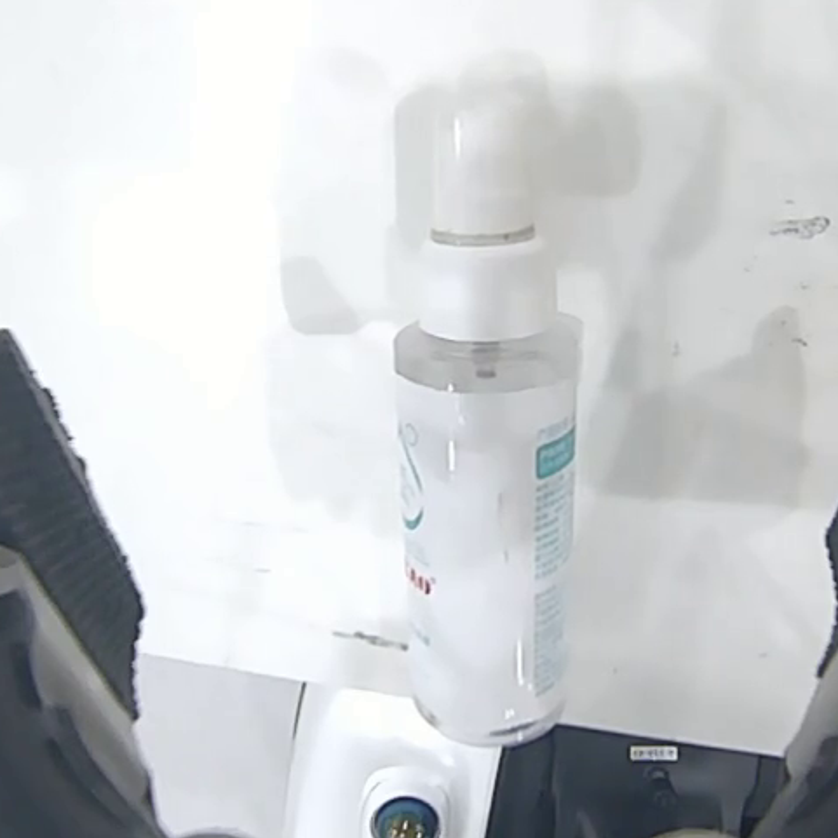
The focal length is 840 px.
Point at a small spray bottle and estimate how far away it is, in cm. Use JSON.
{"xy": [493, 356], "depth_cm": 16.7}
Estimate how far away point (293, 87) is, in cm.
17.7
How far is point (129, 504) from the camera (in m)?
0.212
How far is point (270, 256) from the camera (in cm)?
19.0
